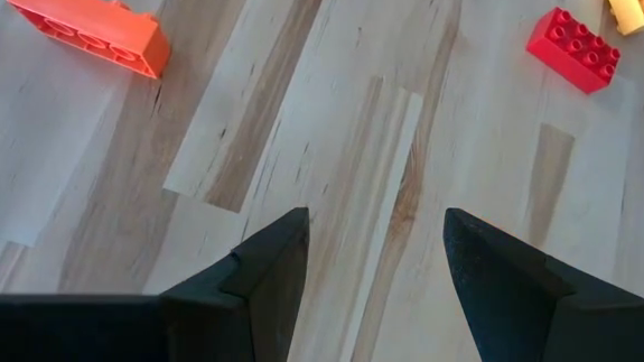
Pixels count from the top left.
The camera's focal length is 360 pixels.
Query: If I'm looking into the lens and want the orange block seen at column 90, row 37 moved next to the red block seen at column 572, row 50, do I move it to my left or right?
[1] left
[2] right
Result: 1
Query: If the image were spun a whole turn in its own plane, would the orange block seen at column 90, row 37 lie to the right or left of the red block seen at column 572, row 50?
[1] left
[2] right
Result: 1
